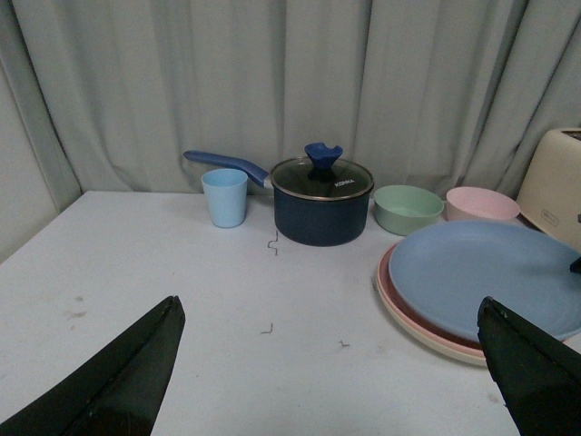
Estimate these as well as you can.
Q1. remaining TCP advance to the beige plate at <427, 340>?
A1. 196 mm

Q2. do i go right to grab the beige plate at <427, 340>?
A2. yes

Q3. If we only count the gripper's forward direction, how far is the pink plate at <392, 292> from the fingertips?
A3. 275 mm

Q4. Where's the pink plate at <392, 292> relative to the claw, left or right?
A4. right

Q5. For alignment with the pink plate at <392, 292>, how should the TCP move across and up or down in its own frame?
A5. right 121 mm, down 236 mm

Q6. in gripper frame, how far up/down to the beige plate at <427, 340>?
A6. down 234 mm

